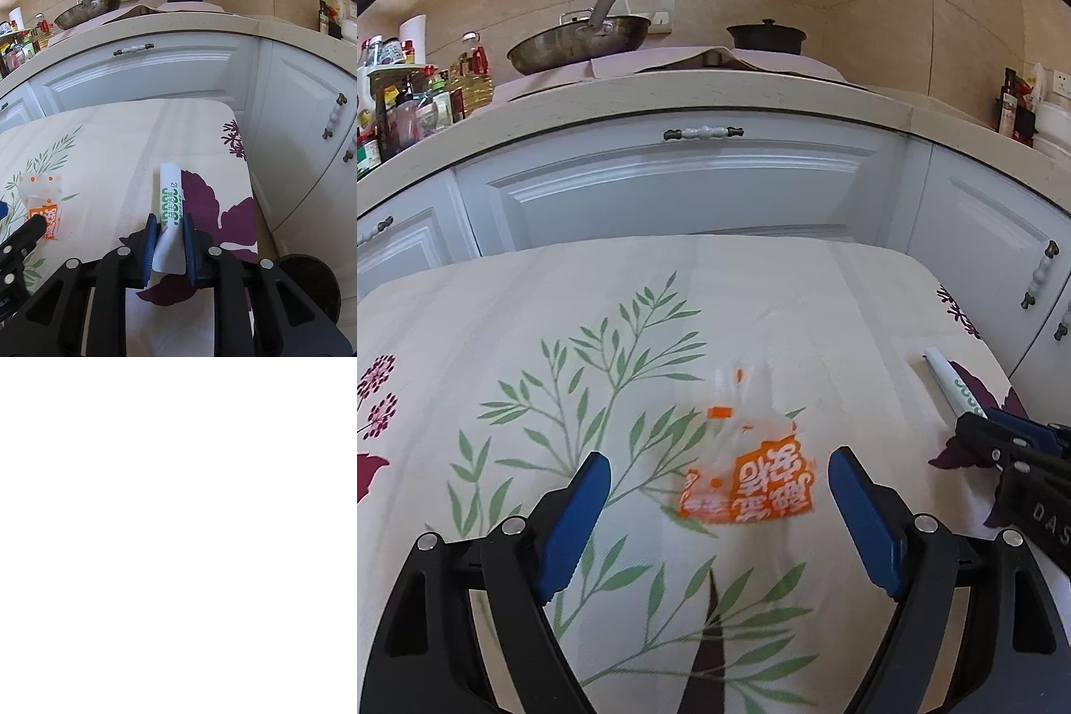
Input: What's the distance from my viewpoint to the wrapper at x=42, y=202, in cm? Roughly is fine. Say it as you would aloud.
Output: Twelve centimetres.
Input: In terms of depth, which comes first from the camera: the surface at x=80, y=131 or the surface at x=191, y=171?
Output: The surface at x=191, y=171.
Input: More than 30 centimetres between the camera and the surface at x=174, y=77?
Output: Yep.
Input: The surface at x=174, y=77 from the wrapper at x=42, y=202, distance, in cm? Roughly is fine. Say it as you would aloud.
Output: Fifty-one centimetres.
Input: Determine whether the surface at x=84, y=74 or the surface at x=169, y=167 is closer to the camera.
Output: The surface at x=169, y=167.
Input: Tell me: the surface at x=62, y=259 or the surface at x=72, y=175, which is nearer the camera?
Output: The surface at x=62, y=259.
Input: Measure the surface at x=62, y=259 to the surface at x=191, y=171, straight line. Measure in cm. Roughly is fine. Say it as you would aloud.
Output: Fifteen centimetres.
